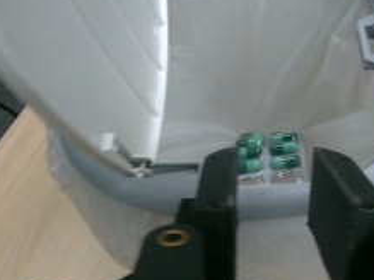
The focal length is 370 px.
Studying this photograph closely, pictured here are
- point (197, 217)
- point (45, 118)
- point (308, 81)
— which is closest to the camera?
point (197, 217)

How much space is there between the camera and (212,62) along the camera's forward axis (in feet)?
0.924

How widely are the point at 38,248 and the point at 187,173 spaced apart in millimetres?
314

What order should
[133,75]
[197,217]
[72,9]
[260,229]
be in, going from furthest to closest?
[133,75], [260,229], [72,9], [197,217]

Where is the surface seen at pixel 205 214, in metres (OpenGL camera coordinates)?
(0.004, -0.015, -0.075)

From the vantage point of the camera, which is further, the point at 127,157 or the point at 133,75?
the point at 133,75

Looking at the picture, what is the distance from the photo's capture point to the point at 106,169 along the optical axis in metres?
0.170

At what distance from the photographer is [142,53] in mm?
205

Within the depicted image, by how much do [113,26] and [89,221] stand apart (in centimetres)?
10.1

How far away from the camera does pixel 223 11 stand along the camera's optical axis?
0.866 ft

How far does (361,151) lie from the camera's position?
0.702ft

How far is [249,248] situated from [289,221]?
0.024 m

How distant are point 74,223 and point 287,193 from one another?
1.062 feet

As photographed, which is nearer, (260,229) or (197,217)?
(197,217)

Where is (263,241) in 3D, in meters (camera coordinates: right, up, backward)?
(0.036, -0.047, -0.168)

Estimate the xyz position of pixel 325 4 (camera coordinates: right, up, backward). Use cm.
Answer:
(9.3, 9.2, -24.2)

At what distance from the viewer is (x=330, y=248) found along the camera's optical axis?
0.084m

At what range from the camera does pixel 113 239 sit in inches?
7.98

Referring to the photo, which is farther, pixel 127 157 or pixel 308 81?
pixel 308 81

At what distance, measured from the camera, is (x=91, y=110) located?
5.50 inches

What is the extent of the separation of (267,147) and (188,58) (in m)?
0.088

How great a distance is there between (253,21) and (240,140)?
0.090 m

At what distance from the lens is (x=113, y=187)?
0.553ft
